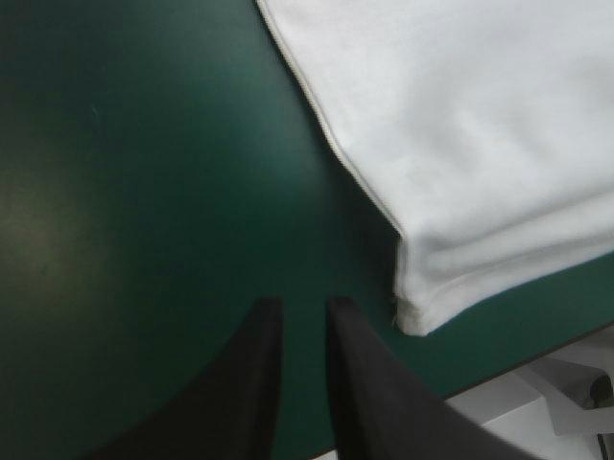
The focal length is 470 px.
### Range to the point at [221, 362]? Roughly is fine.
3 in

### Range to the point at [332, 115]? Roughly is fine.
7 in

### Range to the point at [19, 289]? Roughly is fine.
7 in

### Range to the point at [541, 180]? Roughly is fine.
8 in

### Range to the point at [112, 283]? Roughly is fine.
7 in

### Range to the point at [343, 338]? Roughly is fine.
4 in

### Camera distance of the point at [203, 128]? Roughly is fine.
7 in

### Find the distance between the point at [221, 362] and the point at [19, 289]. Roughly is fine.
5 in

